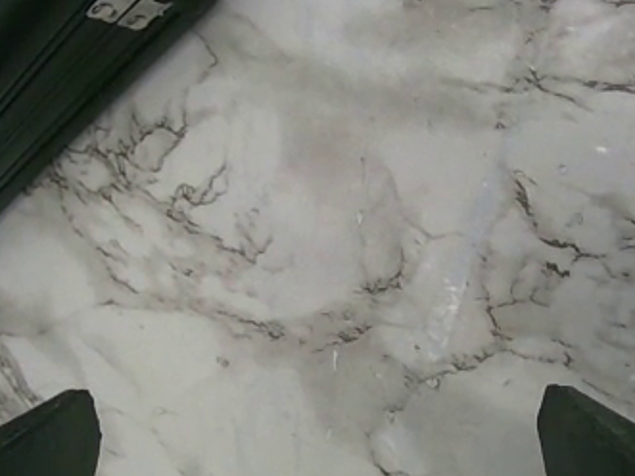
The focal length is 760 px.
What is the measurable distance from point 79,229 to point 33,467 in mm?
216

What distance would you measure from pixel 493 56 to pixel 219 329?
0.135m

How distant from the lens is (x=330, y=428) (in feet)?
0.799

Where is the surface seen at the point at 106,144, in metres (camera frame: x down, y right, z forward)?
(-0.036, -0.083, 0.306)

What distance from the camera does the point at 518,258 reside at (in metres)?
0.201

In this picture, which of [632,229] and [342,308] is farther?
[342,308]

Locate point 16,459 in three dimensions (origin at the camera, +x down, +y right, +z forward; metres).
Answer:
(0.033, -0.044, 0.109)

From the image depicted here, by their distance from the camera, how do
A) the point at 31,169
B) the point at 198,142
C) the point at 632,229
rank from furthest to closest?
the point at 31,169 → the point at 198,142 → the point at 632,229

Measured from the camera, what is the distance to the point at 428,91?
216 mm

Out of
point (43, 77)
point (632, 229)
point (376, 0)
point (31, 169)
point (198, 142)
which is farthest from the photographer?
point (31, 169)

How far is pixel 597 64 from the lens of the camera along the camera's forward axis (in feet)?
0.611

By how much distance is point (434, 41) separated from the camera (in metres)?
0.214

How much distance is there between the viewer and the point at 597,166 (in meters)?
0.187

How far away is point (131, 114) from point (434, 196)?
13.5 centimetres

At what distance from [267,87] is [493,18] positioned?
81mm

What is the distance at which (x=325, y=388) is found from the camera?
0.244 metres

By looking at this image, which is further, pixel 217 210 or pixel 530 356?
pixel 217 210

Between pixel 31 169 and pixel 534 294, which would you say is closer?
pixel 534 294

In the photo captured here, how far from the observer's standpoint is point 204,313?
27.7 cm

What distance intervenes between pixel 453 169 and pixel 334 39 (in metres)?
0.057

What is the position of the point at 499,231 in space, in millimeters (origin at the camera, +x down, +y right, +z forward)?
(-2, 50, 204)

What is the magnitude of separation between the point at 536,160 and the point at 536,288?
0.034 metres

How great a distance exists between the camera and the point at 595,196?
0.188 m
